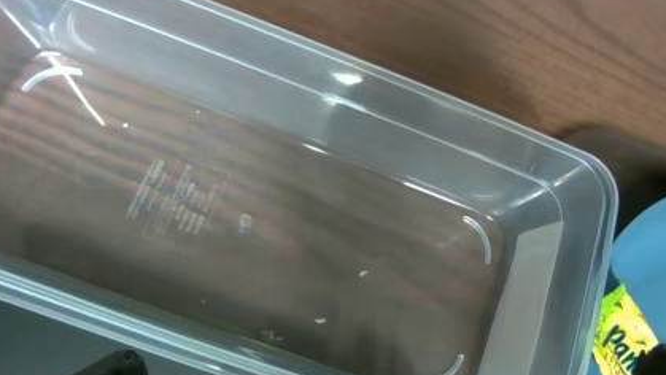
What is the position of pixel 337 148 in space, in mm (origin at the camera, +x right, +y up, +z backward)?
(4, 22, -299)

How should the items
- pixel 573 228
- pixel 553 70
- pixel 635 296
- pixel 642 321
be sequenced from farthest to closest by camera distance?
1. pixel 553 70
2. pixel 635 296
3. pixel 642 321
4. pixel 573 228

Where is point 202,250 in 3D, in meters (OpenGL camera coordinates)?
(-0.068, -0.034, -0.285)

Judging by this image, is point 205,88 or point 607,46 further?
point 607,46

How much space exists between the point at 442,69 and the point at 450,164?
0.311ft

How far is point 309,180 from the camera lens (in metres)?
0.300

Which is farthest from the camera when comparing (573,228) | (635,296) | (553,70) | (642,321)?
(553,70)

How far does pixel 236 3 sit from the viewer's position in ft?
1.090

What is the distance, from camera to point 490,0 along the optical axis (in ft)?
1.140

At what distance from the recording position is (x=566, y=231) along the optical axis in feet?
0.755

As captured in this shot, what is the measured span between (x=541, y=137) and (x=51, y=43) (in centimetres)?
26.8

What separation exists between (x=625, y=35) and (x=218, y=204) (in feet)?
0.990

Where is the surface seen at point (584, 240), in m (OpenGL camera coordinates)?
(0.110, -0.023, -0.215)

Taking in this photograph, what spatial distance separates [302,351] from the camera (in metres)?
0.275

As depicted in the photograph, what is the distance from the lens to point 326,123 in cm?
27.4

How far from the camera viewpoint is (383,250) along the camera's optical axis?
293mm

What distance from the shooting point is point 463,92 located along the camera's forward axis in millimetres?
327

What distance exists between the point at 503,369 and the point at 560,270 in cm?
5.8

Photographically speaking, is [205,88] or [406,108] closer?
[406,108]

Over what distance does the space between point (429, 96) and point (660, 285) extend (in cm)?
20.3

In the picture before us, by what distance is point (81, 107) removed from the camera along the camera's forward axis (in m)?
0.302

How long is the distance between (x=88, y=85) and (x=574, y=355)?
28.5 cm

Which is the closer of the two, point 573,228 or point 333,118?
point 573,228
